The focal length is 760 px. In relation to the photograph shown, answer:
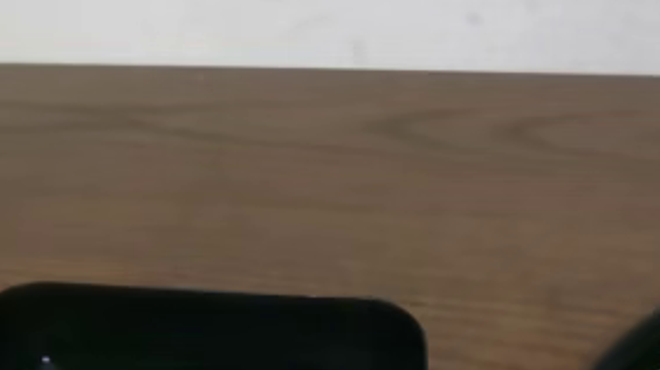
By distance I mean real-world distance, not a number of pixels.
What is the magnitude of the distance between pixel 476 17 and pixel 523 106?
0.269 feet

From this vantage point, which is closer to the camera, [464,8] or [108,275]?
[108,275]

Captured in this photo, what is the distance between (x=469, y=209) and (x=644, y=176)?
0.378ft

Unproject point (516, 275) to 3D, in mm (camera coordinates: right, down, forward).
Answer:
(94, 46, 395)

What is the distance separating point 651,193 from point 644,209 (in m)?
0.02

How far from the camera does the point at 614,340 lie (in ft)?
1.16

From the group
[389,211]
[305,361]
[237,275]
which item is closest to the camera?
[305,361]

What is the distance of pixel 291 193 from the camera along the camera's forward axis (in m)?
0.47

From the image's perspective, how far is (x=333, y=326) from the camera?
31.7 centimetres

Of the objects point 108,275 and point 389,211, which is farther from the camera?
point 389,211

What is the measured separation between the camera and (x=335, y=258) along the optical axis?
0.41m

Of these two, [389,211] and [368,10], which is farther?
[368,10]

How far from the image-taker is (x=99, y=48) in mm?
632

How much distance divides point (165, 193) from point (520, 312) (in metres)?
0.22

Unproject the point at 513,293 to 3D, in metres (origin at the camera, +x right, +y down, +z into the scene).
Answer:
(0.090, 0.054, 0.382)

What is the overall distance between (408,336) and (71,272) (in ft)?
0.64

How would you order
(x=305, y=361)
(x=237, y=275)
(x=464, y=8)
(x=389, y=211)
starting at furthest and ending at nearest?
(x=464, y=8)
(x=389, y=211)
(x=237, y=275)
(x=305, y=361)

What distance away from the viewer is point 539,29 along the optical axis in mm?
589

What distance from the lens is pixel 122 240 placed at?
1.399 feet

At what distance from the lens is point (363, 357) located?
323mm

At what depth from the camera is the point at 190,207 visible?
45.4 centimetres

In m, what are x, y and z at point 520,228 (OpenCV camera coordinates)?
(0.105, 0.024, 0.429)

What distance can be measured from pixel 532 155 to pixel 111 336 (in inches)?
11.61
